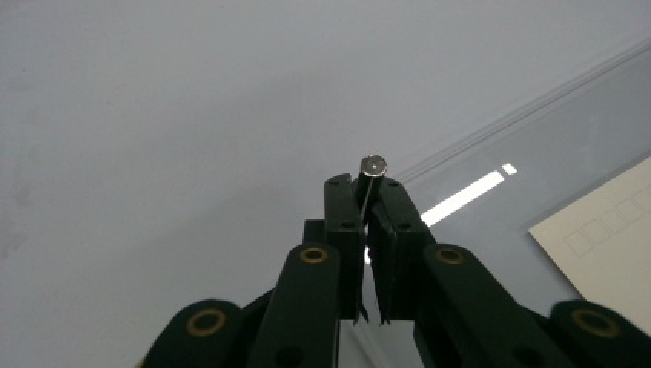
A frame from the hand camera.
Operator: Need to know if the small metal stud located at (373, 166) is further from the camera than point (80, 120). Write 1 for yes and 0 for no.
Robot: 0
